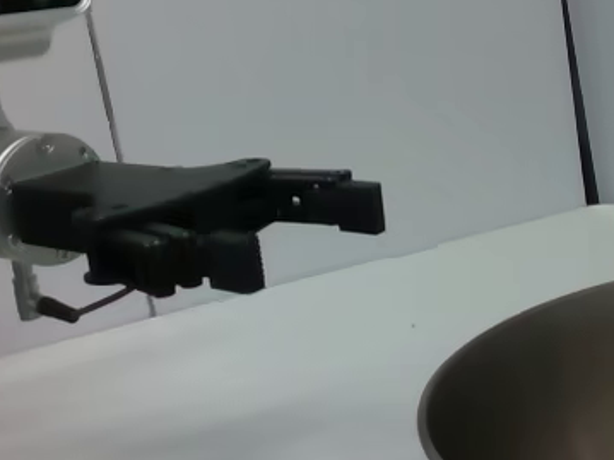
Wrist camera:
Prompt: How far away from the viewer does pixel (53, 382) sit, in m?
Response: Approximately 0.737m.

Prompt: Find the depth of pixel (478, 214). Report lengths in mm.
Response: The depth is 927mm.

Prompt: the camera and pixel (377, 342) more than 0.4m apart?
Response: Yes.

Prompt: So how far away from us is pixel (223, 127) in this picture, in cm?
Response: Looks like 83.6cm.

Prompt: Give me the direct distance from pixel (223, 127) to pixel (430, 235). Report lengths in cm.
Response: The distance is about 21.2cm.

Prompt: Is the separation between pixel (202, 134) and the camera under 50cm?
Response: No.

